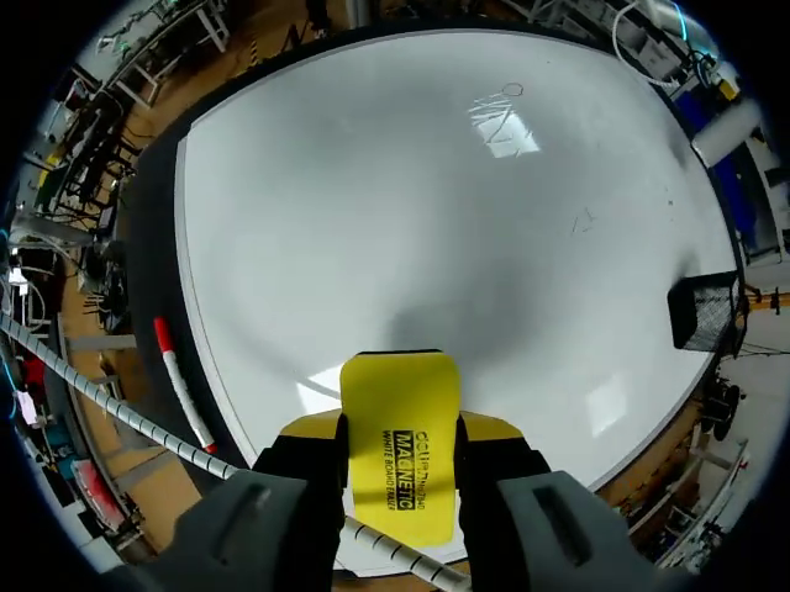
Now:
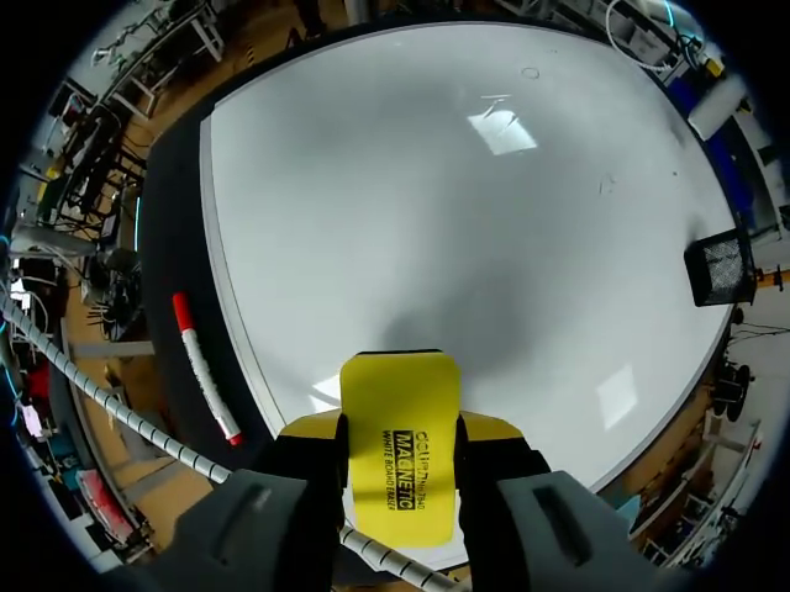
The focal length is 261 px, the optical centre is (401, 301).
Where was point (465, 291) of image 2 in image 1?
[407, 338]
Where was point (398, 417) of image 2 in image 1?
moved
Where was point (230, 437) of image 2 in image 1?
[205, 446]
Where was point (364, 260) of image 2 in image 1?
[311, 302]
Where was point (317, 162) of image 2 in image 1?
[274, 194]
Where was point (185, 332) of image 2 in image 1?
[166, 353]
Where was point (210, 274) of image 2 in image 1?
[183, 300]
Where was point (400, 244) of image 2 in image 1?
[345, 288]
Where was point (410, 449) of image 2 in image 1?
moved
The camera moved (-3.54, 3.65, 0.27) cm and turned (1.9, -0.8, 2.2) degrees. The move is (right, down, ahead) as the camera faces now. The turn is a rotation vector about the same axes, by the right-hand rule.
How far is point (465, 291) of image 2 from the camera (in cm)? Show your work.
Match in image 1: (407, 338)
Lens distortion: small
Corrected for the turn = (407, 338) rotated by (-1.9, 0.8, -2.2) degrees = (412, 347)
Shift in y = 347 - 291 = 56 px
Pixels from centre = 347 - 301 = 46 px
Depth = (focal length * move down - pixels from centre * move ahead) / shift = (261 * 3.65 - 46 * 0.27) / 56 = (952.65 - 12.42) / 56 = 940.23 / 56 = 16.8 cm
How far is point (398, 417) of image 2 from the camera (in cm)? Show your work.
Match in image 1: it moved, so can't triangulate
Depth: about 9.2 cm
